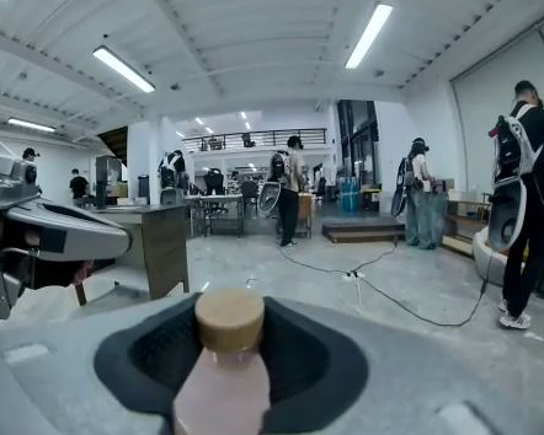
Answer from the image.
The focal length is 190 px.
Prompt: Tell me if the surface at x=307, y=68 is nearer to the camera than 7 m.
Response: Yes.

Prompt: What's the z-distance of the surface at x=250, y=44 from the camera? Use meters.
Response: 2.05 m.

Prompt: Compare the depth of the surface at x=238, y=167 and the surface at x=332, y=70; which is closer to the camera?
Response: The surface at x=332, y=70.

